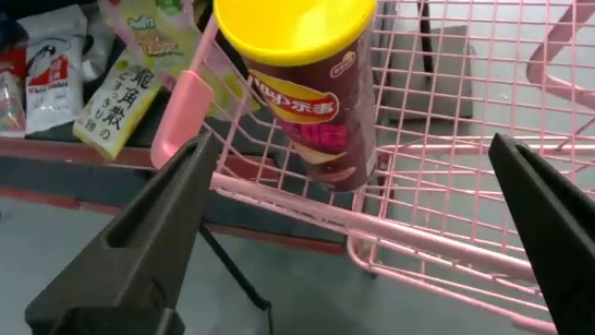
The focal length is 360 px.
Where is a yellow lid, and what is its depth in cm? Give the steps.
Pixel: (295, 4)
Edges: (215, 13), (373, 13)
Size in pixels = 373 - 215 = 158 px
True size ≈ 6.6 cm
Distance = focal length · true size / size in pixels = 360 · 6.6 / 158 = 15.0 cm
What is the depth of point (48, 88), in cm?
62.0
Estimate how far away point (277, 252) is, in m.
0.961
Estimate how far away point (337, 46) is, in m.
0.143
